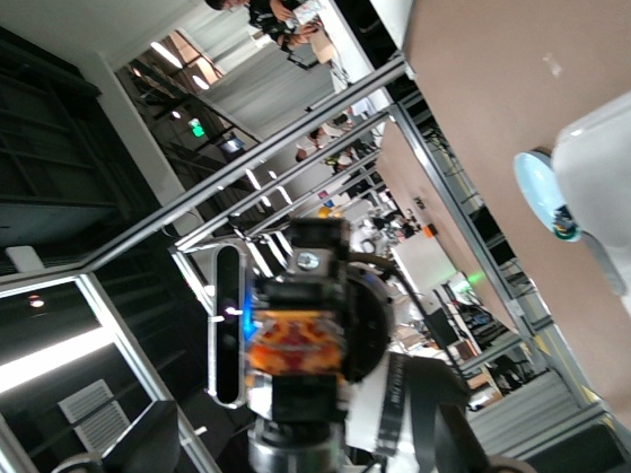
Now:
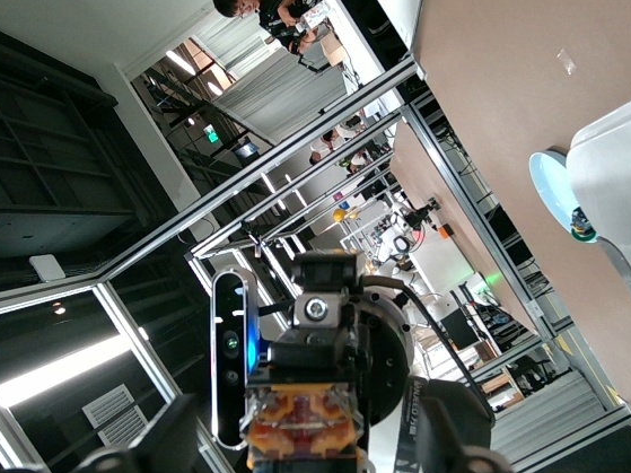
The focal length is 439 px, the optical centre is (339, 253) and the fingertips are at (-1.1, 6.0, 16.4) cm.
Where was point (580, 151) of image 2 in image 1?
[566, 149]
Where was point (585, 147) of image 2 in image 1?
[571, 144]
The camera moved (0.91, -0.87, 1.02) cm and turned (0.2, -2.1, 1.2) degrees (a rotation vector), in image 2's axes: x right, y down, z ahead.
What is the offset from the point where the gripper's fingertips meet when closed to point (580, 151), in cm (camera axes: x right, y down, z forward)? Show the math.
Same point in image 1: (566, 149)
Lens distortion: small
With the camera's turn undone = (566, 149) rotated by (-0.2, 2.1, -1.2) degrees = (584, 144)
Parallax in y = 144 - 151 = -7 px, too small to triangulate
Depth by eye: about 30.9 cm
Right of the camera: about 17.2 cm
Down from the camera: about -7.3 cm
Offset = (right, down, depth) - fingertips = (17.2, -7.3, 30.9) - (-1.1, 6.0, 16.4) = (18.3, -13.3, 14.5) cm
Between the fingers? no
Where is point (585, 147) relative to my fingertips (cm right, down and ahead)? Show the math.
Same point in image 1: (571, 144)
Lens distortion: small
With the camera's turn undone = (571, 144) rotated by (-0.2, 2.1, -1.2) degrees = (589, 138)
Parallax in y = 138 - 147 = -9 px, too small to triangulate
Depth by eye: about 30.0 cm
Right of the camera: about 17.0 cm
Down from the camera: about -7.4 cm
Offset = (right, down, depth) - fingertips = (17.0, -7.4, 30.0) - (-1.1, 6.0, 16.4) = (18.1, -13.4, 13.6) cm
Between the fingers? no
